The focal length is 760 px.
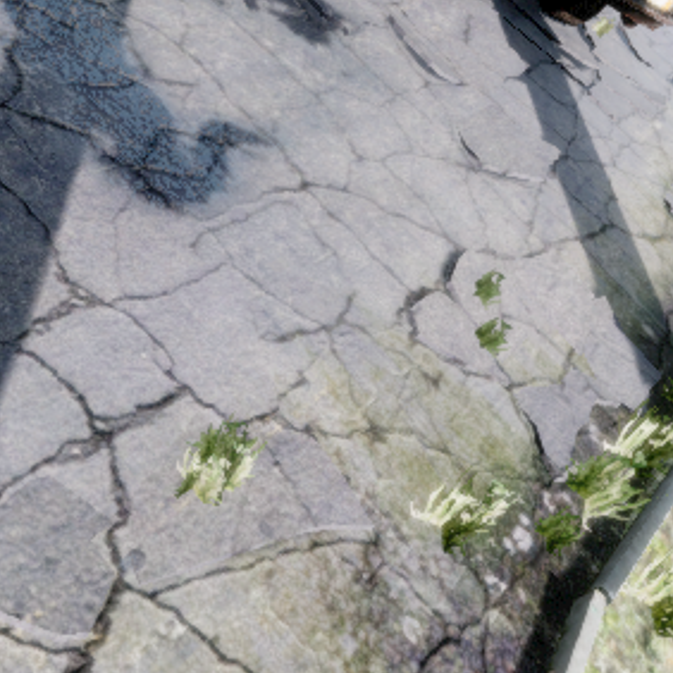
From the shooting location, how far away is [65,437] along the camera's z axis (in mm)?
2925

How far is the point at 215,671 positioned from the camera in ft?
9.11

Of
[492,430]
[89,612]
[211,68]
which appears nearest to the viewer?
[89,612]

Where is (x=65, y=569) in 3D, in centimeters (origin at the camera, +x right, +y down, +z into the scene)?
(-87, 72, 265)

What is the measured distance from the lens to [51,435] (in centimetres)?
291

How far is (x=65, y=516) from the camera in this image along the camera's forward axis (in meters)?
2.77

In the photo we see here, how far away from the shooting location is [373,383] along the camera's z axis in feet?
12.5

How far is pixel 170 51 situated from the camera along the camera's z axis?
445cm

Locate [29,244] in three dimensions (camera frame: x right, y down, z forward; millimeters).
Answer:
(-1303, -414, 3271)

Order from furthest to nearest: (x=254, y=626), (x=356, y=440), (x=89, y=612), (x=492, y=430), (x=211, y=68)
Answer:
1. (x=211, y=68)
2. (x=492, y=430)
3. (x=356, y=440)
4. (x=254, y=626)
5. (x=89, y=612)

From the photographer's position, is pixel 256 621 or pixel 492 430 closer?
pixel 256 621

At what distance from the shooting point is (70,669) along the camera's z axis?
101 inches

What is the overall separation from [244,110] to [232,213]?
885mm

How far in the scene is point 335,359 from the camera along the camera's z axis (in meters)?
3.77

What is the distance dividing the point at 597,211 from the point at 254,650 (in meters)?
4.42

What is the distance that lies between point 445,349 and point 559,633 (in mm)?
1392

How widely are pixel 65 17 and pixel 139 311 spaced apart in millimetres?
1992

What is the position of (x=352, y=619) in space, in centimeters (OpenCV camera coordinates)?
(6, 103, 311)

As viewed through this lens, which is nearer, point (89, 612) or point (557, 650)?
point (89, 612)

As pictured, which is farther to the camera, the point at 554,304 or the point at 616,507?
the point at 554,304

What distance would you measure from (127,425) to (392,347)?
4.82 ft

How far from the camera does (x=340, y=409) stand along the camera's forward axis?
11.9ft

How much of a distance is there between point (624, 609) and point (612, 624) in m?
0.13
